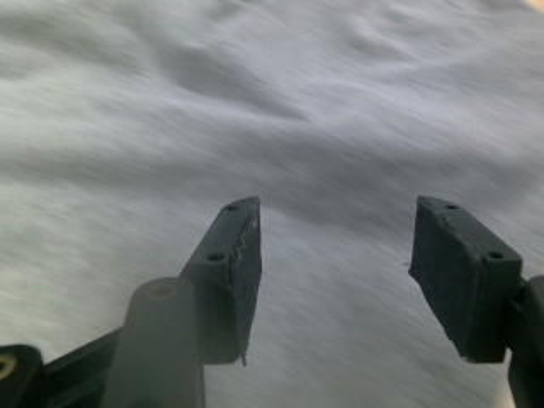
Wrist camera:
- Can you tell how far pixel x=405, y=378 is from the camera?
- I'd estimate 12.3 cm.
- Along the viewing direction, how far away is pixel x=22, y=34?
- I'd estimate 23.5 cm.
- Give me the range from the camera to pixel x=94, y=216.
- Maybe 16.6 cm.
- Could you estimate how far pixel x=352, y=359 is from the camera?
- Pixel x=352, y=359 sits about 12.8 cm away.
